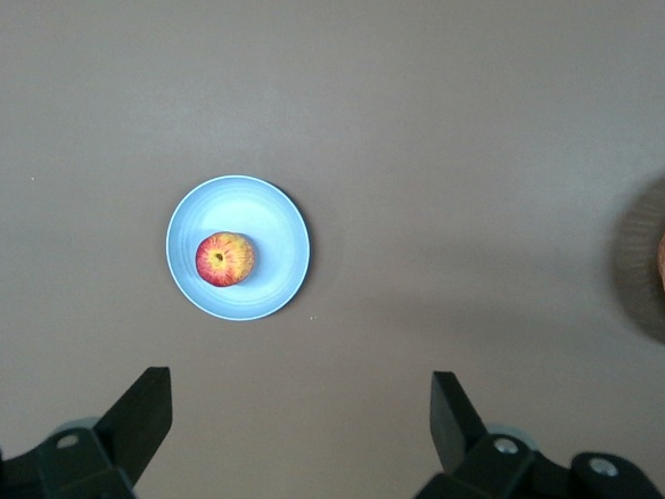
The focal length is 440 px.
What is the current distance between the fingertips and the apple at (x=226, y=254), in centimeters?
Something like 41.3 centimeters.
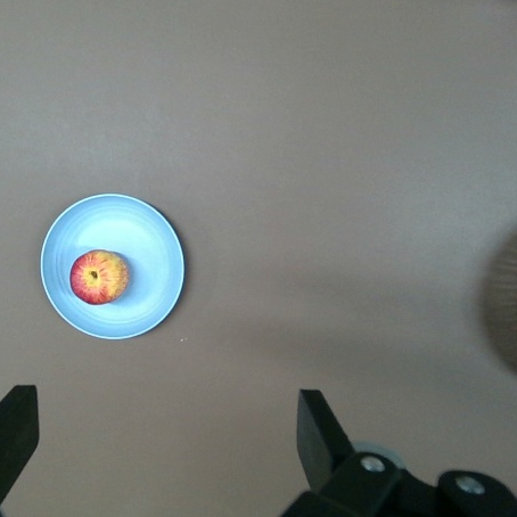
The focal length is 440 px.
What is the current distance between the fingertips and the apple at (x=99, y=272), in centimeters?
Something like 41.1 centimeters.
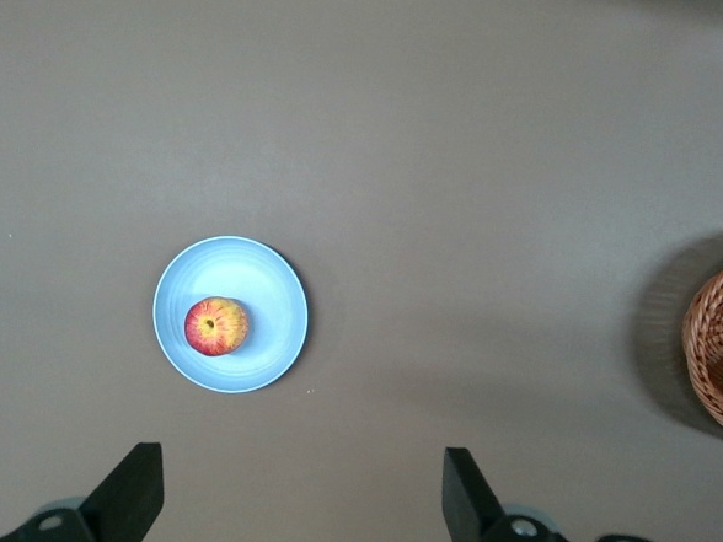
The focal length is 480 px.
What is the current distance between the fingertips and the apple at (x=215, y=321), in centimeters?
Something like 41.6 centimeters.
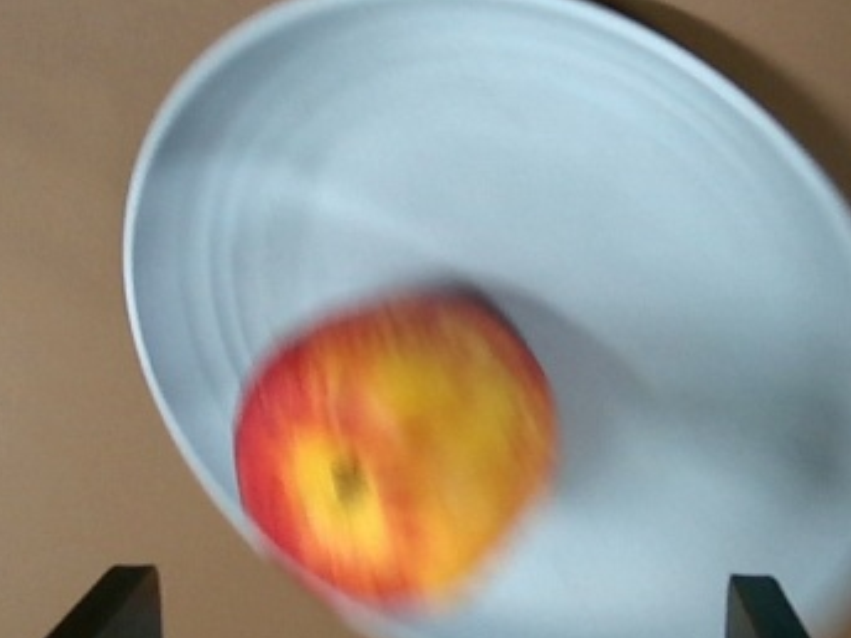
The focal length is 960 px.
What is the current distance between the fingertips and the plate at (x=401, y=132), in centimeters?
Something like 11.9 centimeters.
